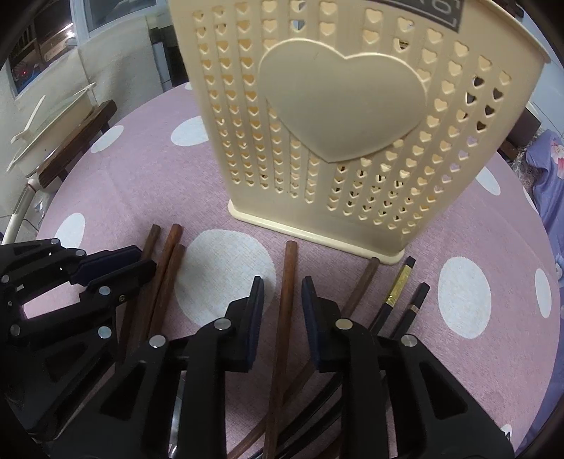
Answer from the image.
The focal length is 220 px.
Operator: which is deeper the spot at pixel (210, 84) or the spot at pixel (142, 96)
(A) the spot at pixel (142, 96) (B) the spot at pixel (210, 84)
Robot: (A) the spot at pixel (142, 96)
Operator: Check which of the spot at pixel (379, 147) and the spot at pixel (228, 400) is farther from the camera.
(A) the spot at pixel (228, 400) (B) the spot at pixel (379, 147)
Robot: (A) the spot at pixel (228, 400)
Operator: Which of the spot at pixel (322, 194) or the spot at pixel (357, 328) is the shorter distance from the camera?
(A) the spot at pixel (357, 328) (B) the spot at pixel (322, 194)
Robot: (A) the spot at pixel (357, 328)
Operator: Give me the range from the camera to the spot at pixel (228, 108).
(A) 5 centimetres (B) 8 centimetres
Robot: (B) 8 centimetres
Operator: Measure how far the spot at pixel (142, 96) and the spot at pixel (322, 194) are from each other.
(A) 100 centimetres (B) 60 centimetres
Robot: (A) 100 centimetres
